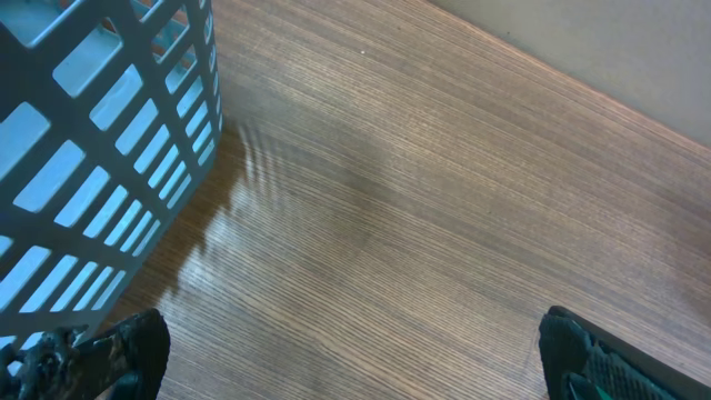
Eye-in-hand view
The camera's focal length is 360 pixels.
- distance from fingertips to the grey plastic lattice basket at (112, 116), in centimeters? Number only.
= 12.9
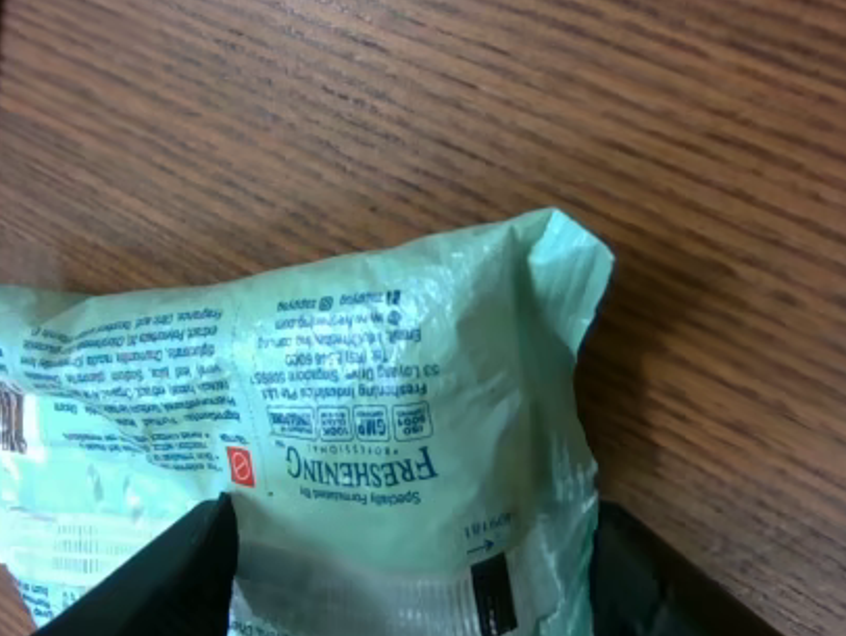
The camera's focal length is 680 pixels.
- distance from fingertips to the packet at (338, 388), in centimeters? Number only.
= 2.8
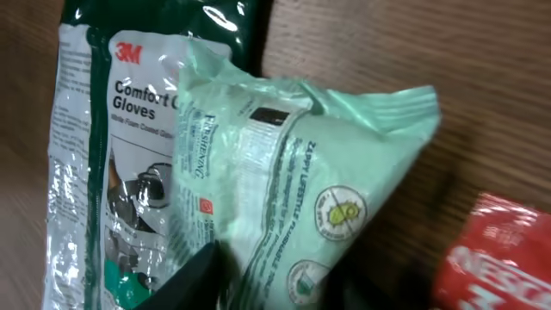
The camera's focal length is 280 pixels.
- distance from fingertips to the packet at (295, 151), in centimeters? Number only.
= 4.4
